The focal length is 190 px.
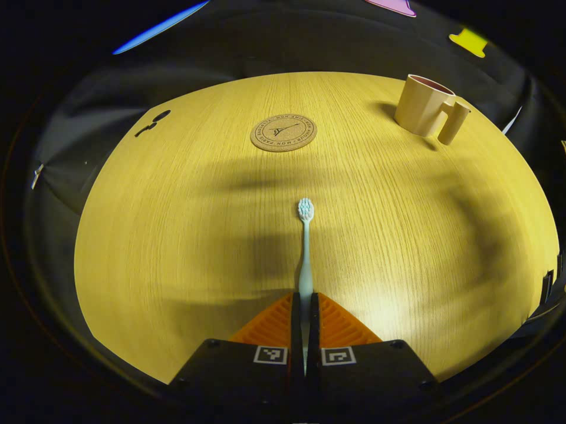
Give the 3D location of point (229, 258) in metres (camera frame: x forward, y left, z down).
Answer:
(0.161, 0.049, 0.046)

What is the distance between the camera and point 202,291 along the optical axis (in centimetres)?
14.8

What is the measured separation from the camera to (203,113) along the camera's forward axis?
0.297m

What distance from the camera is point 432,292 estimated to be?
11.7 cm

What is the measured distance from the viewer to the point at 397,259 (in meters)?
0.139

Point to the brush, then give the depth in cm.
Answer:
(305, 247), 15.5 cm

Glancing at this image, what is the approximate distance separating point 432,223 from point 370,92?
13.16 inches

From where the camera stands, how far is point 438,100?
0.452 feet

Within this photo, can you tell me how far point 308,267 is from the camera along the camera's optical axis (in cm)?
14.4

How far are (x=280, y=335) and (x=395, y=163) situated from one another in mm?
224

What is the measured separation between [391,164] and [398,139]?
2.45 inches

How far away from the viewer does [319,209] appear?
17.3 centimetres

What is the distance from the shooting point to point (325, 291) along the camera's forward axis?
138mm

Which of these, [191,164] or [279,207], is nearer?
[279,207]

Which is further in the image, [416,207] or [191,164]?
[191,164]

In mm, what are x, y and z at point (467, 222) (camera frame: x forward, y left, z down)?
(139, -210, 12)

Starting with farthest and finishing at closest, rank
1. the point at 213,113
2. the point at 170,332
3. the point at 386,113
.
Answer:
the point at 213,113 > the point at 386,113 > the point at 170,332

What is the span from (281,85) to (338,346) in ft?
1.521

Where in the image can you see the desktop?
(167, 235)
